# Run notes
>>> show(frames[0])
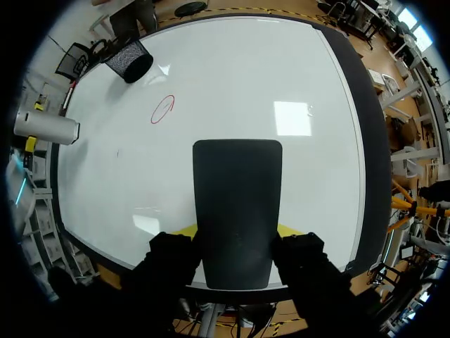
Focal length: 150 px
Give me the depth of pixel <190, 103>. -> Roughly 21.1 centimetres.
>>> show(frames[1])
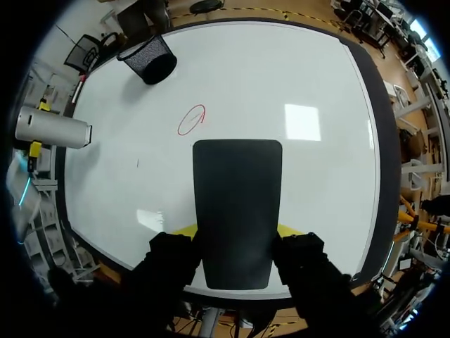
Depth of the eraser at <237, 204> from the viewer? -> Roughly 8.4 centimetres.
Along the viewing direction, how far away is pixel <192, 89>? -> Roughly 21.9 centimetres.
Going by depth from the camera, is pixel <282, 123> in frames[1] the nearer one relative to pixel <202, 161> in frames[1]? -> No.
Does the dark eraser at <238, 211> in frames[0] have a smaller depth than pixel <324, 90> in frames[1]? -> Yes.
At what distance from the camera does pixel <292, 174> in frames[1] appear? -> Roughly 19.9 centimetres.
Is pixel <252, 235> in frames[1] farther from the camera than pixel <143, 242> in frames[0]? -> No.
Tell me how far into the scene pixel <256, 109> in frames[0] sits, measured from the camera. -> Roughly 20.5 centimetres.
